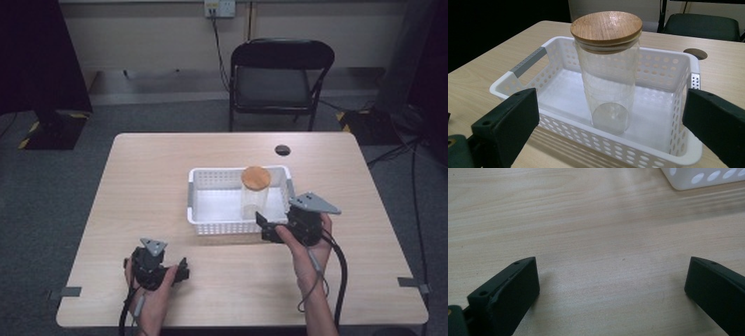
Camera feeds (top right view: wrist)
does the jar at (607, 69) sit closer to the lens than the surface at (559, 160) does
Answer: yes
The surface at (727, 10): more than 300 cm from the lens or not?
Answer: no
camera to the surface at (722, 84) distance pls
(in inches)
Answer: Roughly 11.0 in from the viewpoint.
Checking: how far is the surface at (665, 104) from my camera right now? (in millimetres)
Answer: Roughly 256 mm.
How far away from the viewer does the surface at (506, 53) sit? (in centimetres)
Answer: 44.6 cm from the camera.
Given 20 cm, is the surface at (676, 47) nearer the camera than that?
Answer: no
